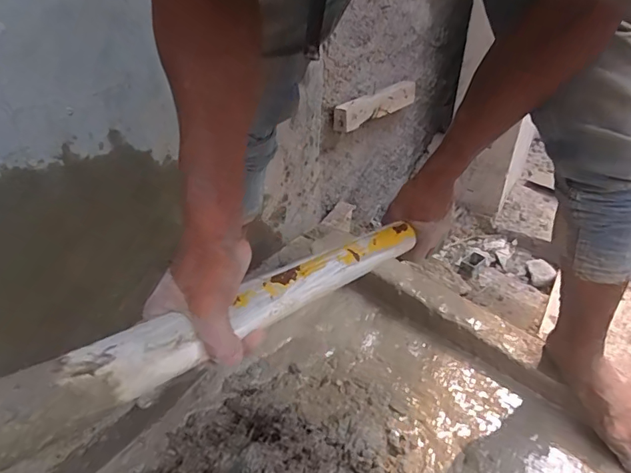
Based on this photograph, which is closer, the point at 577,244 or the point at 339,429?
the point at 577,244

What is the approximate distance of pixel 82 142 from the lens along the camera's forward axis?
25.44 inches

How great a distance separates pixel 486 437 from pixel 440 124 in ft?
3.31

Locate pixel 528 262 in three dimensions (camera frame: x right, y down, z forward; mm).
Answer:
(588, 73, 1266)

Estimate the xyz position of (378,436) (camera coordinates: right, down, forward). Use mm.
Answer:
(96, 303, 693)

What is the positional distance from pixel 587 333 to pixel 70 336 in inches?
30.29

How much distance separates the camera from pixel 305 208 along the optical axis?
3.556 feet

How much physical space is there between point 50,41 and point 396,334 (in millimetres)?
704

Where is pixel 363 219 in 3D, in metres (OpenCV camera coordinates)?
(0.141, -0.050, 1.341)

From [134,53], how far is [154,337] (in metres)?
0.51

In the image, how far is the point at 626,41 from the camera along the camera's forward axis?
40.5 centimetres

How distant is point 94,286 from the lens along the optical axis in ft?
2.37

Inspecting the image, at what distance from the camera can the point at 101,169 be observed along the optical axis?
2.230 ft

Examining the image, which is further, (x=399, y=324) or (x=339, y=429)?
(x=399, y=324)

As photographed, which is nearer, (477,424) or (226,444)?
(226,444)

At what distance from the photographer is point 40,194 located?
0.62 metres

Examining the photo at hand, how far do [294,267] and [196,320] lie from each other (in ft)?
0.42

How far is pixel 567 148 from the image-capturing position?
487 mm

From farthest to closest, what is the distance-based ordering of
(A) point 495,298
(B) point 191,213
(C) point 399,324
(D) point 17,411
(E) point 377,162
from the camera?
(E) point 377,162 → (A) point 495,298 → (C) point 399,324 → (B) point 191,213 → (D) point 17,411

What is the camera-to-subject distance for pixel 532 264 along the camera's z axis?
125.9cm

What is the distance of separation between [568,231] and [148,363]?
503 mm

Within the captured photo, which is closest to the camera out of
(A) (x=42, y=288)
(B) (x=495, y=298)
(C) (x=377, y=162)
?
(A) (x=42, y=288)

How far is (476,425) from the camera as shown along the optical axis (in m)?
0.70
